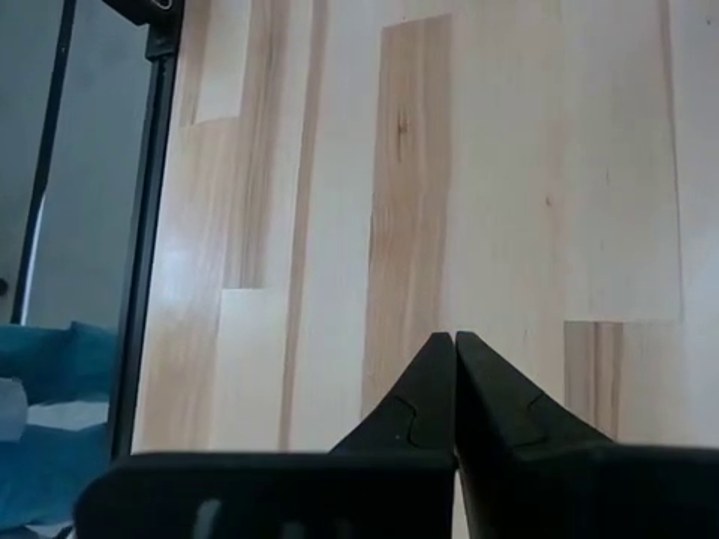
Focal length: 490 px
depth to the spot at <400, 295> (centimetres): 22.3
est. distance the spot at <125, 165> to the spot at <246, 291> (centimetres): 131.2
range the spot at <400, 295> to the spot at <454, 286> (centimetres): 2.6
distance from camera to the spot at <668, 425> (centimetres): 16.8
